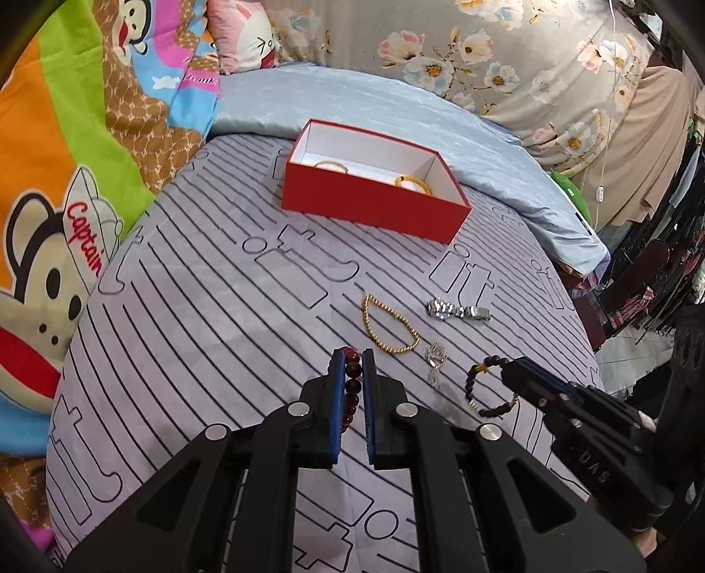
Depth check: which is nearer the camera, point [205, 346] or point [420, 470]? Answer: point [420, 470]
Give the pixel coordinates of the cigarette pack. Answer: I don't see a cigarette pack.
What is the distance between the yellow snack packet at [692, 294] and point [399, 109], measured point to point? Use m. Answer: This image doesn't seem to have a yellow snack packet in it.
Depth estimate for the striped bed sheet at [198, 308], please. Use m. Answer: around 0.205 meters
